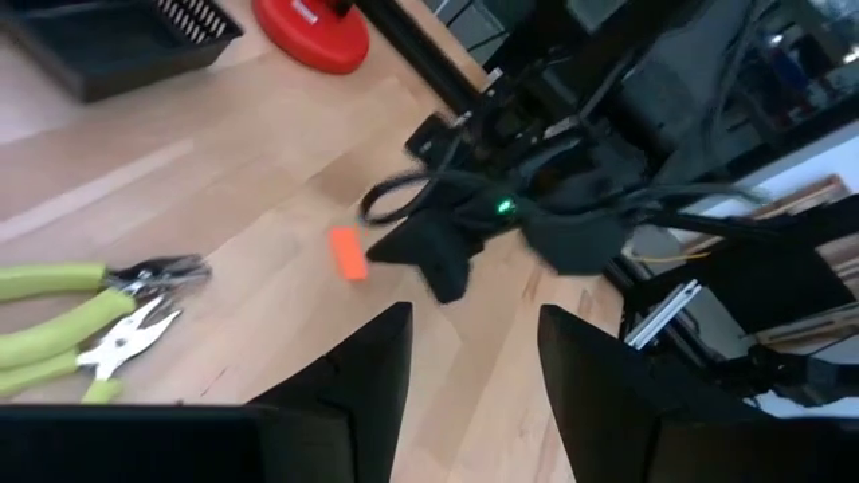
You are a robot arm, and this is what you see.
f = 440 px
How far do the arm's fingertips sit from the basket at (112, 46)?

About 17.1 inches.

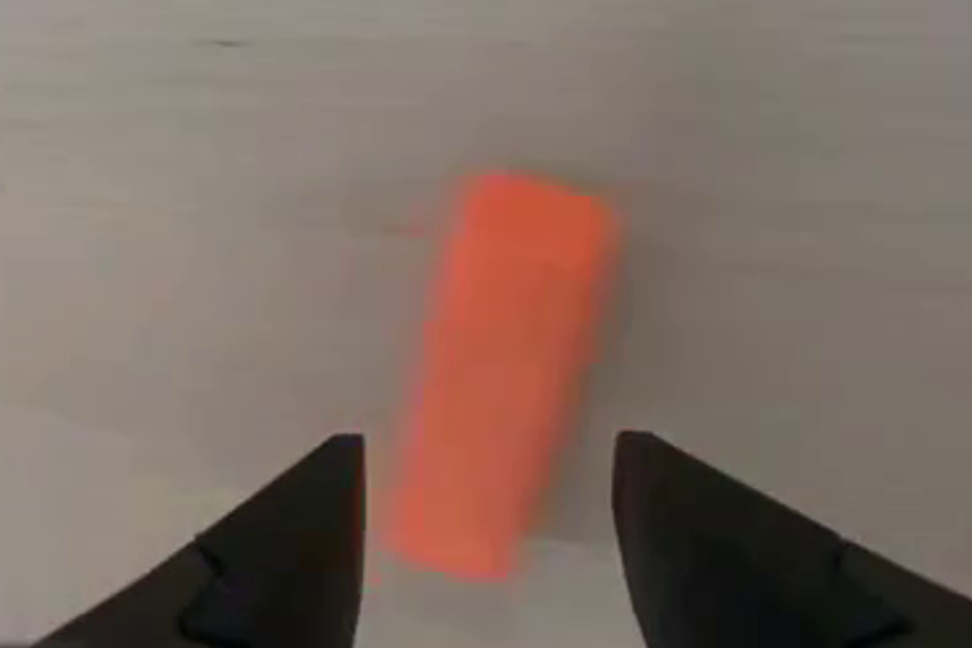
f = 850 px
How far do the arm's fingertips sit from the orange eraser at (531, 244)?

About 1.3 inches.

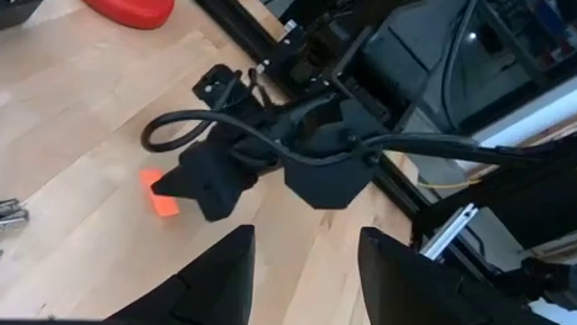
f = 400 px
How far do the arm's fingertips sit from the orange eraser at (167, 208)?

About 13.4 inches.

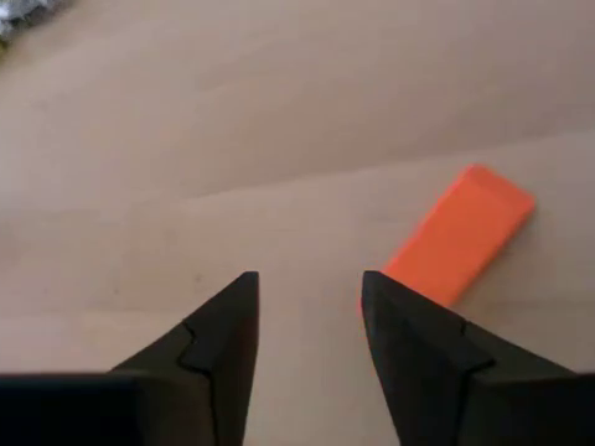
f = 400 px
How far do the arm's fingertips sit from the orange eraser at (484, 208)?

About 2.1 inches.

